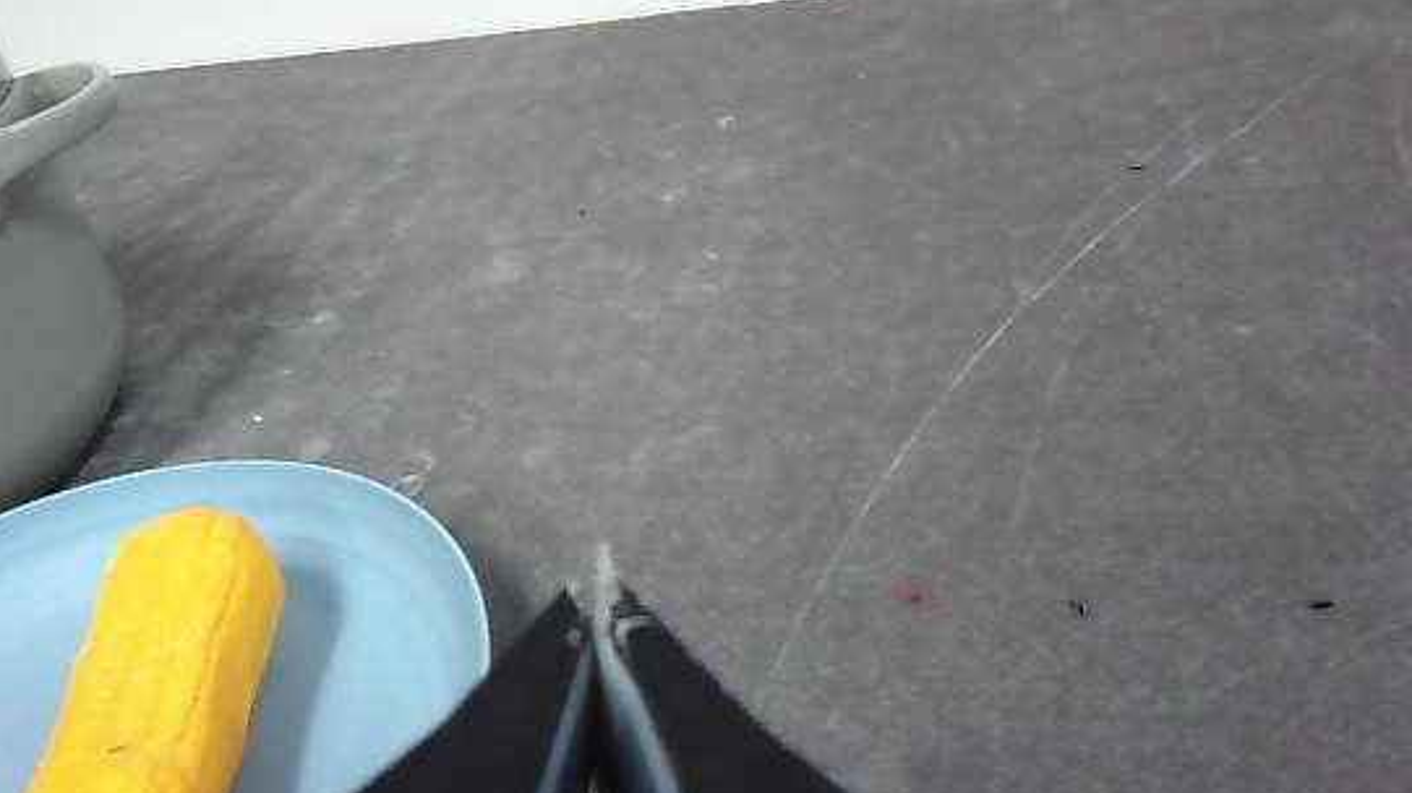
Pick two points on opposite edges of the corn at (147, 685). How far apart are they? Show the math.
Actual span ≈ 3.9 cm
Opposite edges: (79, 660), (246, 721)
Apparent span = sqrt((246 - 79)^2 + (721 - 660)^2) = 178 px
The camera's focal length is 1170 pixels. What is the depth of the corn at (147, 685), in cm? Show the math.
Distance = focal length * actual span / apparent span = 1170 * 3.9 / 178 = 25.6 cm
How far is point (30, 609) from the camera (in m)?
0.333
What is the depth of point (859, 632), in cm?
28.8
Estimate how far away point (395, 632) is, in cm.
30.4
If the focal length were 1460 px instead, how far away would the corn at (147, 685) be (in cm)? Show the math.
Distance = focal length * actual span / apparent span = 1460 * 3.9 / 178 = 32.0 cm
